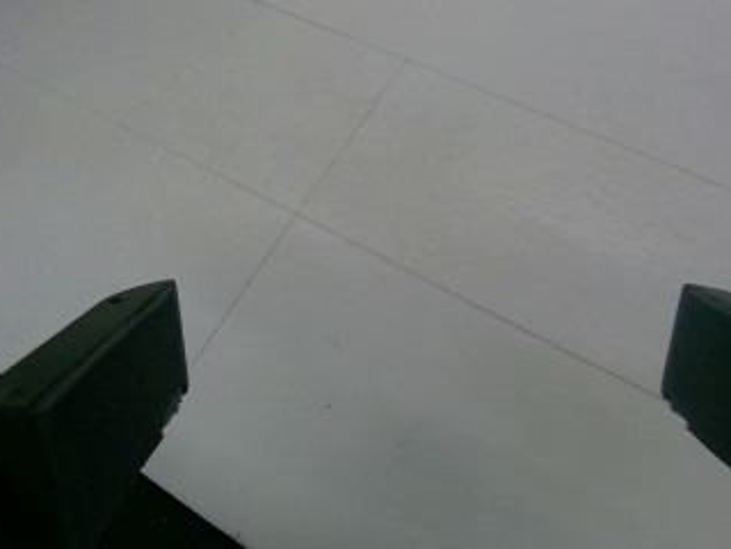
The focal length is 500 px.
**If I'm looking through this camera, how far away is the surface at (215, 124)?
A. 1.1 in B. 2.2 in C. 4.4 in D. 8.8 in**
D.

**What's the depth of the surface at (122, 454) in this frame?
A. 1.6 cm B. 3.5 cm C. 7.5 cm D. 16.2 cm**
C.

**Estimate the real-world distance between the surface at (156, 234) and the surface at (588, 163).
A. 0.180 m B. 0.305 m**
A.

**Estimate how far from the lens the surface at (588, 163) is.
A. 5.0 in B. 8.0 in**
B.

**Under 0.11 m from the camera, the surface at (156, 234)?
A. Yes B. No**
B.

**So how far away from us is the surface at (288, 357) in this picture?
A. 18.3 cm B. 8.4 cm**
A.

